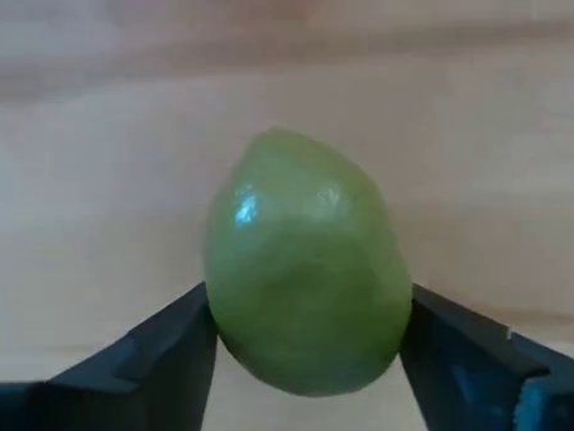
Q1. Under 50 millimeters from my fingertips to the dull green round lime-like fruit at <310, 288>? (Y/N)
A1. Y

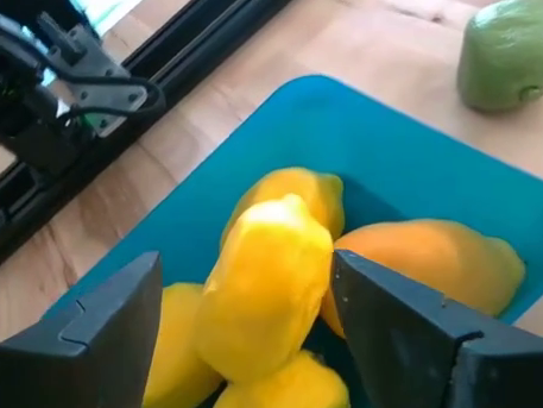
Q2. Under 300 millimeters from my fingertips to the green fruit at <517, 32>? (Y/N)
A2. Y

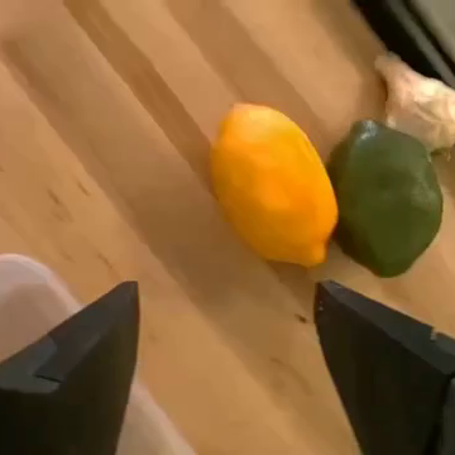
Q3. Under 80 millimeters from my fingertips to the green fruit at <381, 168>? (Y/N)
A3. N

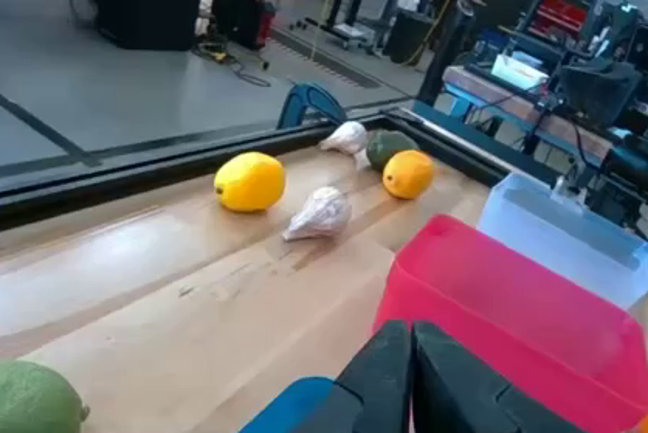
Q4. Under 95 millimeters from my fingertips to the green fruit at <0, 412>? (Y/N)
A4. N

